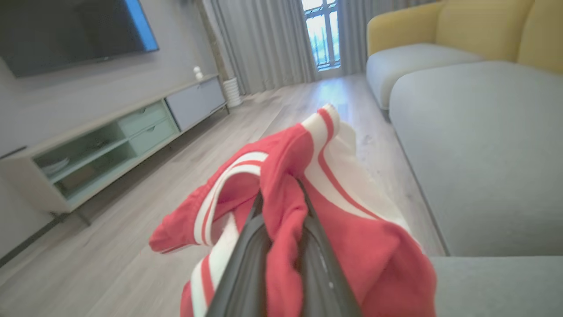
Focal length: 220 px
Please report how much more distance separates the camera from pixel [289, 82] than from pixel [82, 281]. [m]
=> roughly 2.58 meters
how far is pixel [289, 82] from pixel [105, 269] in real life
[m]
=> roughly 3.28 meters
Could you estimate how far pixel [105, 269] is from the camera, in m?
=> roughly 0.94 meters
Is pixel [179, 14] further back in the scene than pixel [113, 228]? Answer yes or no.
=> yes
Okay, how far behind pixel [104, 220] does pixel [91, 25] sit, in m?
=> roughly 0.27 meters
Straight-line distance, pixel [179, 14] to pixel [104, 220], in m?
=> roughly 2.50 meters
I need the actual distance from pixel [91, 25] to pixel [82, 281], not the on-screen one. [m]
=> roughly 1.81 meters
